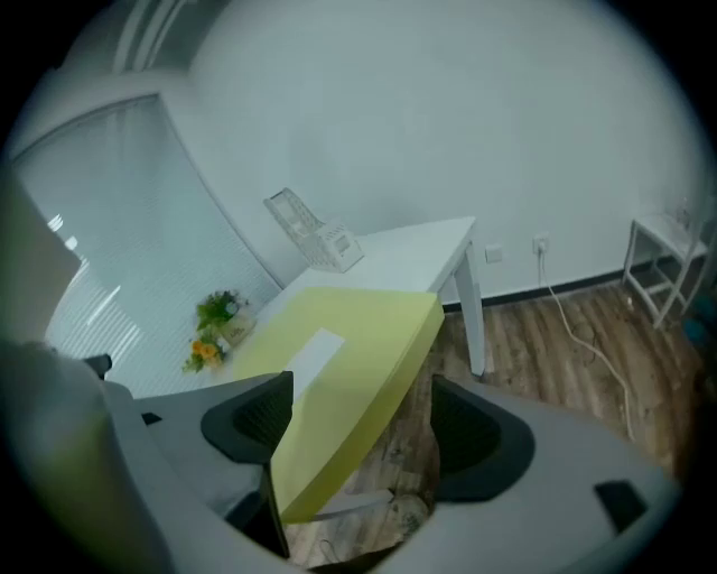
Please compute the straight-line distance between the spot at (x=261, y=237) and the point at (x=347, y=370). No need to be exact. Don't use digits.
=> One hundred six centimetres.
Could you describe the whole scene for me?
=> A gripper with dark pads faces a large, flat yellow item in a room with pale walls and a wood-look floor. Behind it is a white table with a white perforated holder on it, and flowers sit to the left near a window with blinds. On the right, a white cable runs from a wall outlet down to the floor near a small white stand.
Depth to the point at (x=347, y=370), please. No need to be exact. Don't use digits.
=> Fourteen centimetres.
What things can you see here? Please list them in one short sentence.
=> I can see a white table, a large yellow item with a white patch, a white perforated holder, some flowers, window blinds, a wall outlet with a white cable, and a small white stand.
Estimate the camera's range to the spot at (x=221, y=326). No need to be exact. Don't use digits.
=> Forty-three centimetres.
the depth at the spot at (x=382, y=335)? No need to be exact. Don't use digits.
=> Fifteen centimetres.
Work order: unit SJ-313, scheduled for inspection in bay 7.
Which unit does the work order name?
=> Unit SJ-313
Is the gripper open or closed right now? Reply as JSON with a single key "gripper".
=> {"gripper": "open"}
